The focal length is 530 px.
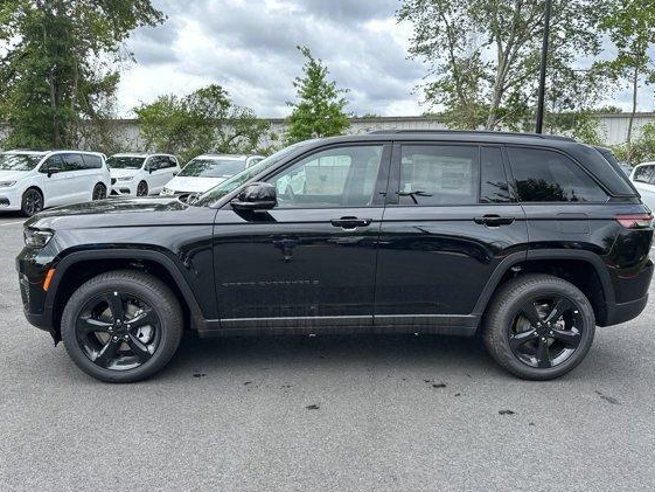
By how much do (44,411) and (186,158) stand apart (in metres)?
23.5

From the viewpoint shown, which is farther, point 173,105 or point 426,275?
point 173,105

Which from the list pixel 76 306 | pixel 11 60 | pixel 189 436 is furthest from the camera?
pixel 11 60

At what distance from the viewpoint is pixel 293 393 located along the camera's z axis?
3.67 meters

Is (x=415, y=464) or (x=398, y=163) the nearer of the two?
(x=415, y=464)

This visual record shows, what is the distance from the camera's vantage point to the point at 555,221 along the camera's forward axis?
389 centimetres

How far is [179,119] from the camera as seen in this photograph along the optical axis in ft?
81.6

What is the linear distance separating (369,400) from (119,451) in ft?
5.20

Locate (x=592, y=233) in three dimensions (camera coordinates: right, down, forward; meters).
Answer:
(1.92, -0.09, 3.89)

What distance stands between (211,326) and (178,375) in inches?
19.4

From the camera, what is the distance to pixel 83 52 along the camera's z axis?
20842mm

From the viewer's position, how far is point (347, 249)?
3.74 meters

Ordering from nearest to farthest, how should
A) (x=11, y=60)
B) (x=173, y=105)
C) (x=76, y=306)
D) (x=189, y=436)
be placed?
(x=189, y=436)
(x=76, y=306)
(x=11, y=60)
(x=173, y=105)

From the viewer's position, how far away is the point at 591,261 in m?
3.89

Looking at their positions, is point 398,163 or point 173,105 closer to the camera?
point 398,163

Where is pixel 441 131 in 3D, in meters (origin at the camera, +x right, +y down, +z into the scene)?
(0.87, -0.87, 4.08)

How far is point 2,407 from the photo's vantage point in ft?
11.1

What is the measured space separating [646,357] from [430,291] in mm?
2132

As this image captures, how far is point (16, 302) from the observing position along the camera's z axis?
5785mm

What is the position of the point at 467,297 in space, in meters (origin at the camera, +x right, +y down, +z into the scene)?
(1.02, 0.38, 3.90)

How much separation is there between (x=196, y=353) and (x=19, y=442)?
5.18ft

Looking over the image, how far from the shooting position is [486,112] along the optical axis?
79.0 ft

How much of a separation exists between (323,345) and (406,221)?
146 cm
